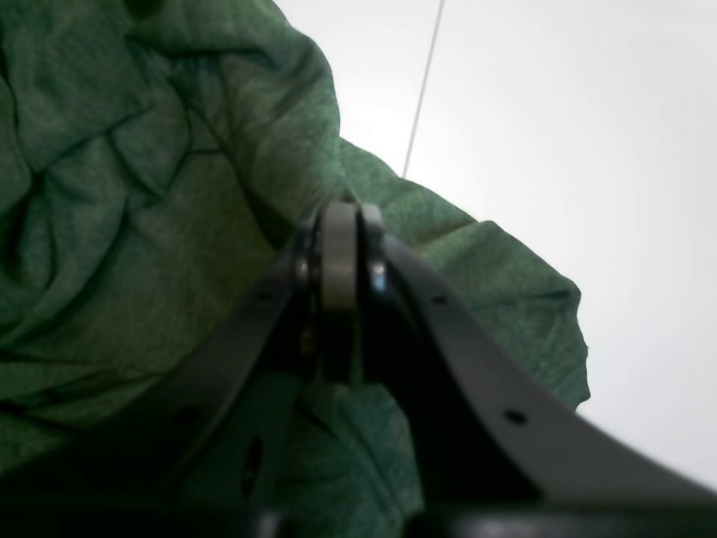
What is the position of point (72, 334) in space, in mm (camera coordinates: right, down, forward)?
(-107, 25, 151)

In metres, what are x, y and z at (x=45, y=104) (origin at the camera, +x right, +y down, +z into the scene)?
(-0.116, -0.061, 0.149)

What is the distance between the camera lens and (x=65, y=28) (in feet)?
0.49

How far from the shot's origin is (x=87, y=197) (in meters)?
0.15

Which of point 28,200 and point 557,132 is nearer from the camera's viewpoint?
point 28,200

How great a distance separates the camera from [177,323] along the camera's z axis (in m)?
0.15

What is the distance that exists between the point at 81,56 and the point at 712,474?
344 mm

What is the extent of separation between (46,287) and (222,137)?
3.38 inches

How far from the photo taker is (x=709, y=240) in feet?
0.68

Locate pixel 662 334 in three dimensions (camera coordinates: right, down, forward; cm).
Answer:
(15.1, 3.3, 20.5)

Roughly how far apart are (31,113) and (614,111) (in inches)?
10.01

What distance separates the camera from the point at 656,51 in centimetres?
20.6

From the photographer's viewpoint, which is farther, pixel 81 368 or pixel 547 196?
pixel 547 196

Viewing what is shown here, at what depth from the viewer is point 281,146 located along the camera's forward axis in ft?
0.49

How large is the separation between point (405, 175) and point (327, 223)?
0.10 m

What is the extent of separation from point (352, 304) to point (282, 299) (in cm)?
1.7

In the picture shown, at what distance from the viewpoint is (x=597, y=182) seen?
0.665 feet

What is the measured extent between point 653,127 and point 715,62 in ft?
0.16

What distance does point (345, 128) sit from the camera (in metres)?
0.19

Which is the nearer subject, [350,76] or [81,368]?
[81,368]

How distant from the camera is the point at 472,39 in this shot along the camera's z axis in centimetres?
19.8
